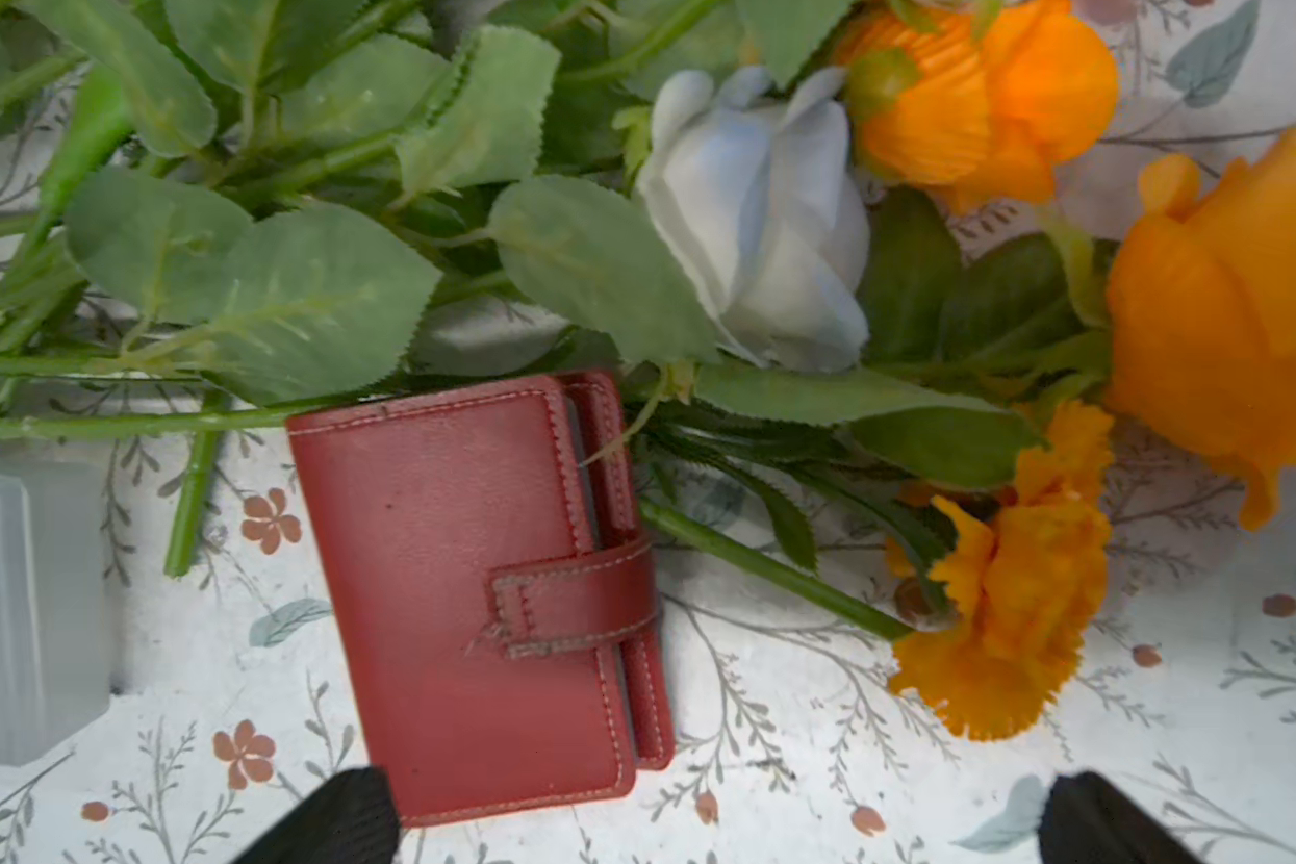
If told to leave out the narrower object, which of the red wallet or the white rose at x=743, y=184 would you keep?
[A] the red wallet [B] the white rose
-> [A] the red wallet
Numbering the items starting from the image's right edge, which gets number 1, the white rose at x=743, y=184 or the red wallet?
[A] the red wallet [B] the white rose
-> [B] the white rose
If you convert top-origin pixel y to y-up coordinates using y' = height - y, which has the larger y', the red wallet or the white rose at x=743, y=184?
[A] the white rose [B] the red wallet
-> [A] the white rose
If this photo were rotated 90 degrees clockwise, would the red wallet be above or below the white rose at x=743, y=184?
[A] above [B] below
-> [A] above
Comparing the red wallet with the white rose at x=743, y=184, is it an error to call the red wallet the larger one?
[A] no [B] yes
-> [A] no
